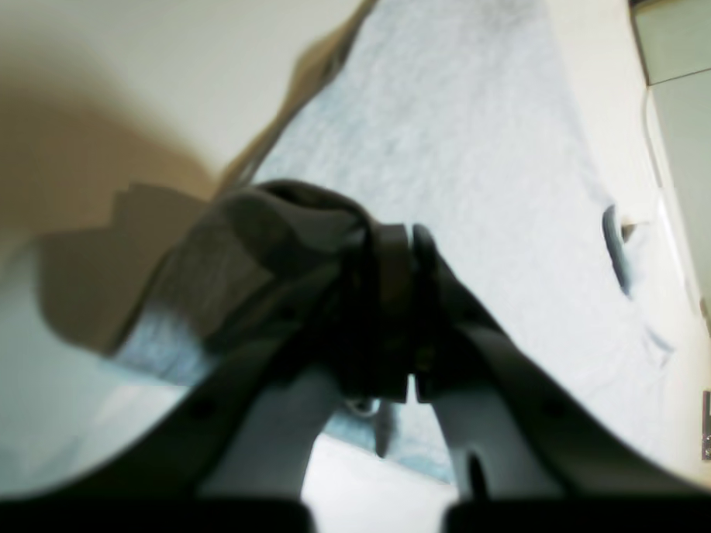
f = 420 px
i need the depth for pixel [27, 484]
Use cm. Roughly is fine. 11
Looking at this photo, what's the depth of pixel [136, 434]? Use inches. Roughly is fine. 5
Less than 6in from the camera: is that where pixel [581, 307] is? no
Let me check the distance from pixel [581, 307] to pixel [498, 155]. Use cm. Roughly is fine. 18
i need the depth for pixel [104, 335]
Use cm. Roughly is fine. 13
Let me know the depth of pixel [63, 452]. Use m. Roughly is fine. 0.12
